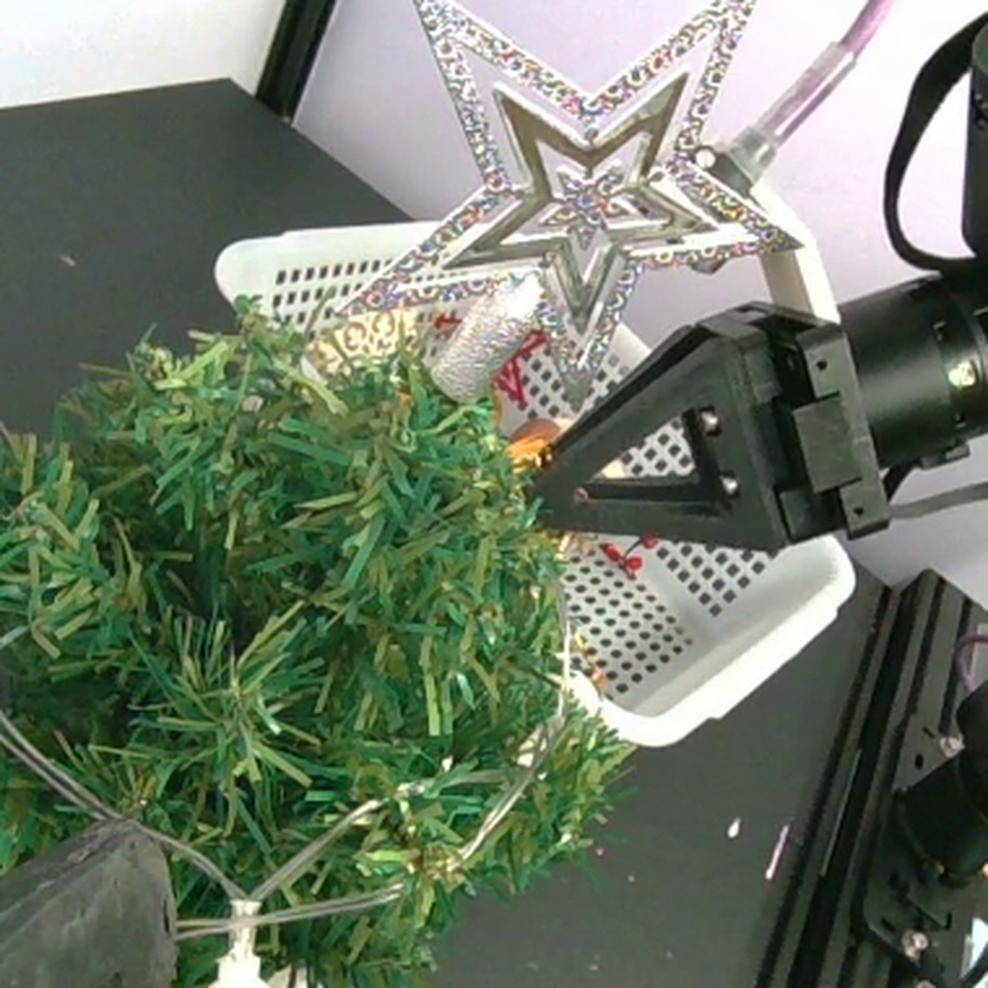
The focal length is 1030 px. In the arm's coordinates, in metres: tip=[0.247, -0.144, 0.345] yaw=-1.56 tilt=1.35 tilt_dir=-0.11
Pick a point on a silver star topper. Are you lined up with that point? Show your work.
Silver star topper: pixel (614, 196)
Where the gripper would land if lowered straight down: below the picture
Offset right in the picture ~ -0.004 m
Offset up in the picture ~ 0.129 m
Picture right, in the arm's axes = (cos(yaw), sin(yaw)) = (cos(-1.56), sin(-1.56)) = (0.011, -1.000)
Picture up, in the arm's axes = (-sin(yaw), cos(yaw)) = (1.000, 0.011)
Move = offset right * picture right + offset up * picture up = -0.004 * (0.011, -1.000) + 0.129 * (1.000, 0.011) = (0.129, 0.005) m
New position = tip + move = (0.247, -0.144) + (0.129, 0.005) = (0.376, -0.139) m
Length of the move = sqrt(0.129**2 + 0.005**2) = 0.129 m
Lined up (within 0.02 m)? 0.129 >= 0.02, so no
